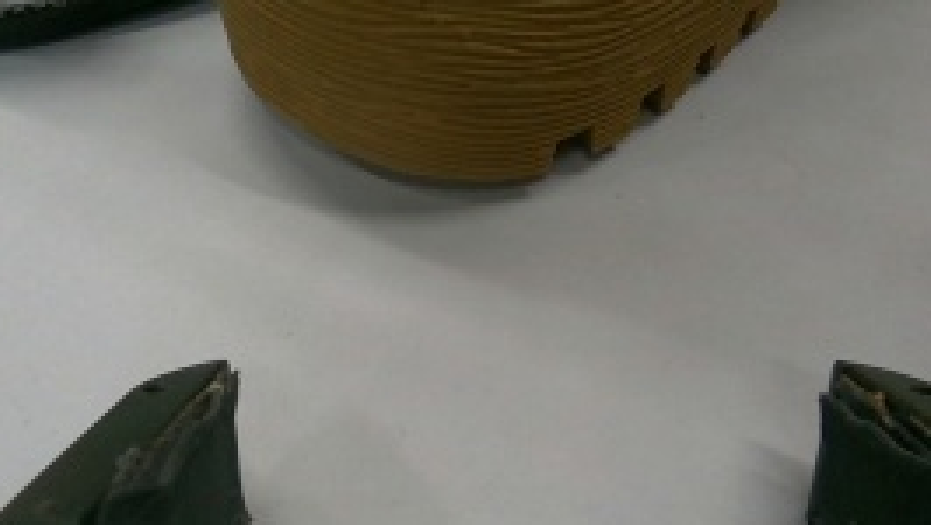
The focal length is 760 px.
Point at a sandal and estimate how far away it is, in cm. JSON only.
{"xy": [460, 57], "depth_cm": 11.4}
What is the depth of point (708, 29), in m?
0.143
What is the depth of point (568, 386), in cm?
11.6
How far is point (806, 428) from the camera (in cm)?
11.2
